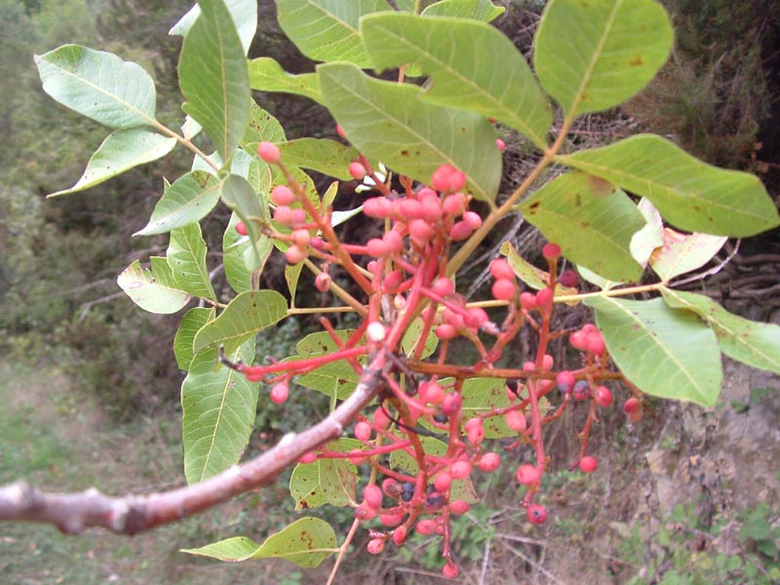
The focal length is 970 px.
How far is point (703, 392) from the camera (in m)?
0.224
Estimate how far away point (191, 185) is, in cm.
27.9
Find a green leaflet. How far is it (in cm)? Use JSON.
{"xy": [463, 67], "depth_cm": 22.2}
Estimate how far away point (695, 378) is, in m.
0.229
